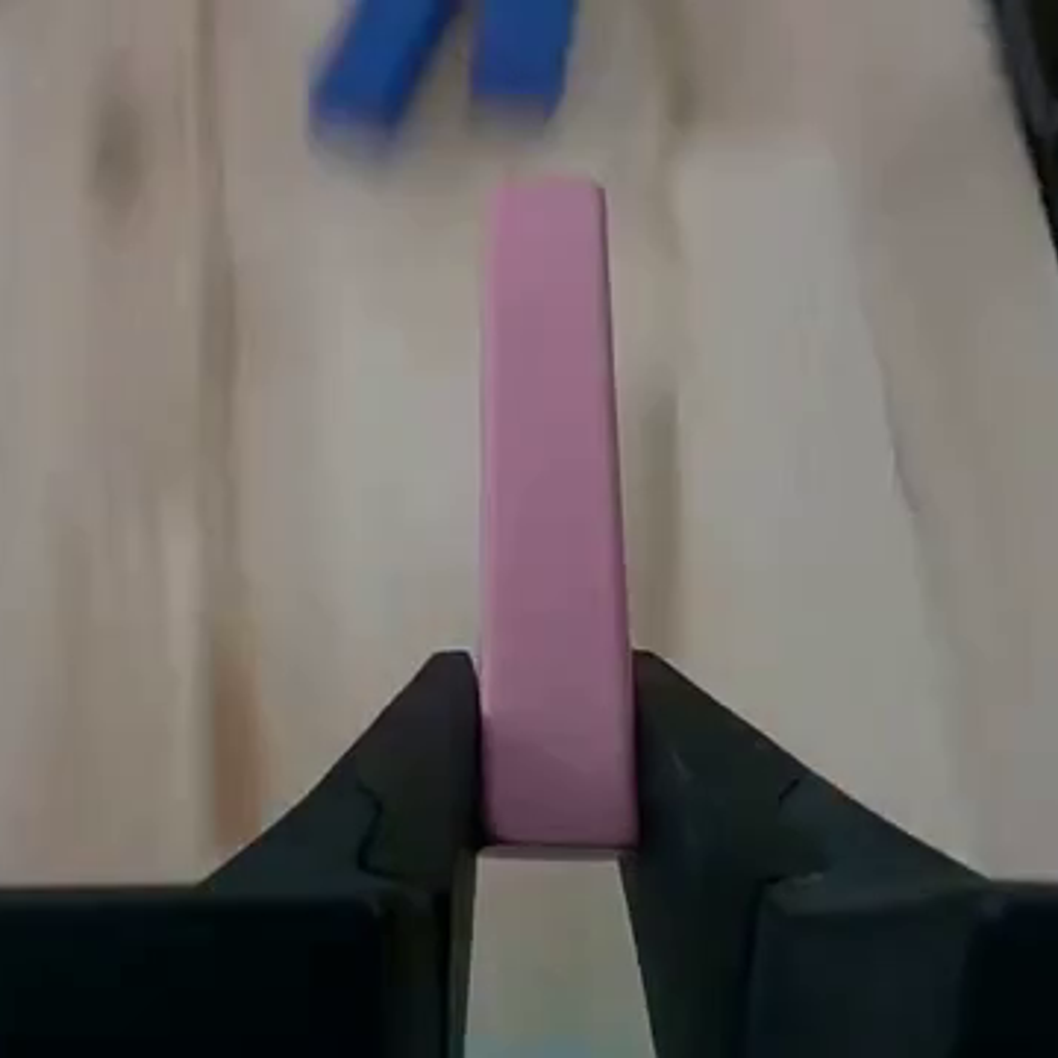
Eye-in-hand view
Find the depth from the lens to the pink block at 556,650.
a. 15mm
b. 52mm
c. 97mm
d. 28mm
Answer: c
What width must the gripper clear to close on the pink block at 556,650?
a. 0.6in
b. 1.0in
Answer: a
